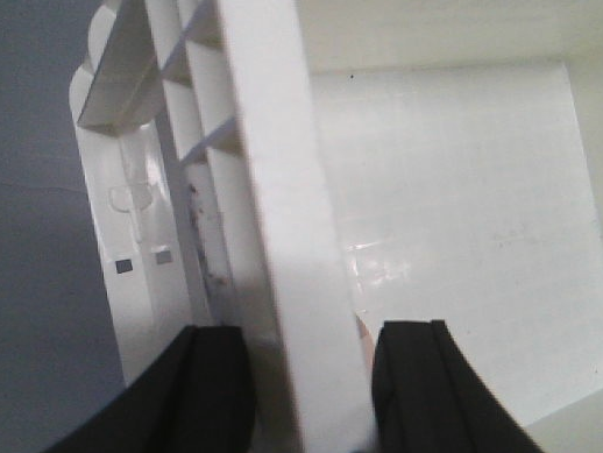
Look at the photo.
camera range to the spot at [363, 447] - 8.7 centimetres
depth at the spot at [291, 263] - 8.5 centimetres
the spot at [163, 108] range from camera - 32.6 centimetres
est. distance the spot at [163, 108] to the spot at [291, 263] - 26.3 centimetres
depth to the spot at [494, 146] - 40.4 centimetres
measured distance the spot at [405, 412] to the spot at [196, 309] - 22.7 centimetres
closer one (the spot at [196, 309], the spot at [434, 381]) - the spot at [434, 381]
